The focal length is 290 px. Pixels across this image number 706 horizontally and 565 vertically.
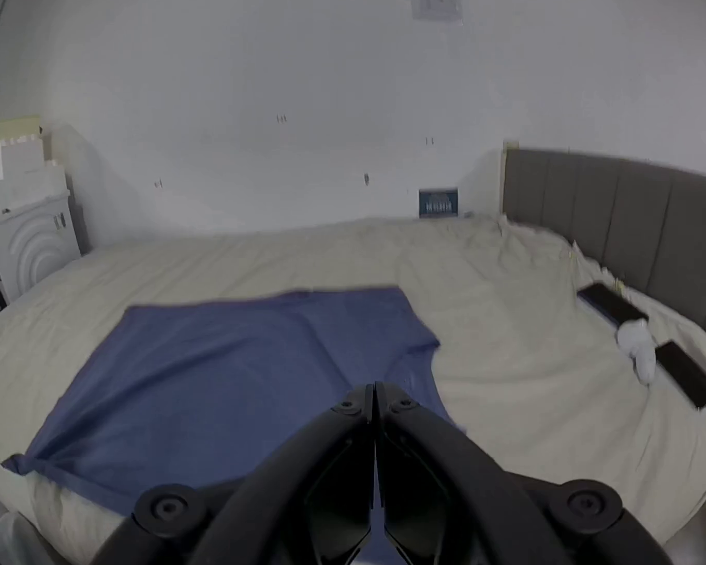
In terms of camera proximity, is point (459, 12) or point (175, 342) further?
point (459, 12)

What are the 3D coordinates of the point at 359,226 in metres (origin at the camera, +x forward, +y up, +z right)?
(1.120, 0.217, 0.024)

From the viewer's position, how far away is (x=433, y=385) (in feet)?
1.226

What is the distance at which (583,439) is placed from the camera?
0.243 metres

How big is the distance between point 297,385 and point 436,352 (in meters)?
0.210

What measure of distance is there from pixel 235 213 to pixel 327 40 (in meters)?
0.830

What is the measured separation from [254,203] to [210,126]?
404mm

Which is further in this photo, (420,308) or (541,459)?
(420,308)

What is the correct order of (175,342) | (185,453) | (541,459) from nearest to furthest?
1. (541,459)
2. (185,453)
3. (175,342)

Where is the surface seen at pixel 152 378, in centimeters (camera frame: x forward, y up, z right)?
(39.4, -15.9, -32.5)

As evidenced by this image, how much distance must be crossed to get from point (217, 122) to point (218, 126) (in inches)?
0.81

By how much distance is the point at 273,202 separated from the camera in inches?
47.18

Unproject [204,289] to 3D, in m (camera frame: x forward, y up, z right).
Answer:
(0.669, -0.023, -0.366)

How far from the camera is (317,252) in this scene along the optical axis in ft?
2.809

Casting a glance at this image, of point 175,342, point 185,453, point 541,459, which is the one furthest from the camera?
point 175,342

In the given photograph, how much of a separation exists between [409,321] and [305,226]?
0.863 metres

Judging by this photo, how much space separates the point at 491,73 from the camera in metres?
0.945

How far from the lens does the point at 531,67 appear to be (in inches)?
35.89

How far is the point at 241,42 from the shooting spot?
2.957ft

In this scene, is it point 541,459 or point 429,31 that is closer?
point 541,459

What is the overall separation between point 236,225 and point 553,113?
156.2 centimetres

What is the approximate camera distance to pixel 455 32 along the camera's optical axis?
0.875 meters

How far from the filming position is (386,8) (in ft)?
2.760
